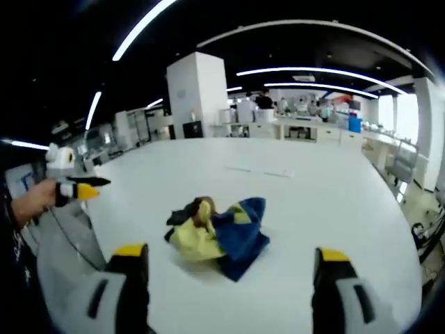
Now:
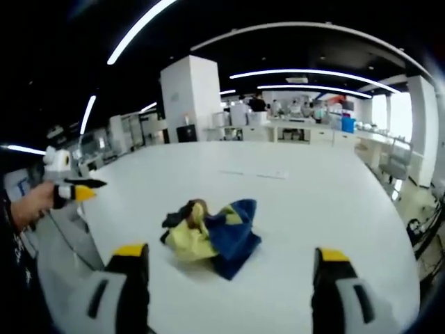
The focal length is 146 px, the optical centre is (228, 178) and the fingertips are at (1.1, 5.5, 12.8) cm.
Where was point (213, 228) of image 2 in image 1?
[221, 227]
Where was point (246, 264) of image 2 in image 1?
[253, 265]
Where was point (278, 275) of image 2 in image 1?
[285, 276]
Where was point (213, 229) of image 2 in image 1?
[221, 228]
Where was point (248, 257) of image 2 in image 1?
[255, 258]
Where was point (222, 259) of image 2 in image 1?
[229, 260]
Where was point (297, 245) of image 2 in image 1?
[302, 245]
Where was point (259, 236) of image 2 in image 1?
[267, 237]
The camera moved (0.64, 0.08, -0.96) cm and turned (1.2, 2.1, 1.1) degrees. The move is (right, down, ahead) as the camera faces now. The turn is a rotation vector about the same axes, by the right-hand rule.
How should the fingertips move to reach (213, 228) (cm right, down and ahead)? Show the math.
Same point in image 1: (221, 227)
Lens distortion: small
Without the rotation = (221, 227) rotated by (-1.2, -2.1, -1.1) degrees = (217, 231)
Shift in x = 217 - 213 = 4 px, too small to triangulate
Estimated depth ≈ 25.3 cm
Right of the camera ≈ -2.7 cm
Down from the camera ≈ 9.0 cm
Offset = (right, down, depth) - fingertips = (-2.7, 9.0, 25.3) - (1.1, 5.5, 12.8) = (-3.8, 3.5, 12.5) cm
Would the fingertips close on that exact spot? no
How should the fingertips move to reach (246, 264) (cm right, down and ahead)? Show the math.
Same point in image 1: (253, 265)
Lens distortion: too large to triangulate
Estimated depth ≈ 22.4 cm
Right of the camera ≈ 3.1 cm
Down from the camera ≈ 15.1 cm
Offset = (right, down, depth) - fingertips = (3.1, 15.1, 22.4) - (1.1, 5.5, 12.8) = (2.0, 9.6, 9.6) cm
Would the fingertips close on that exact spot? no
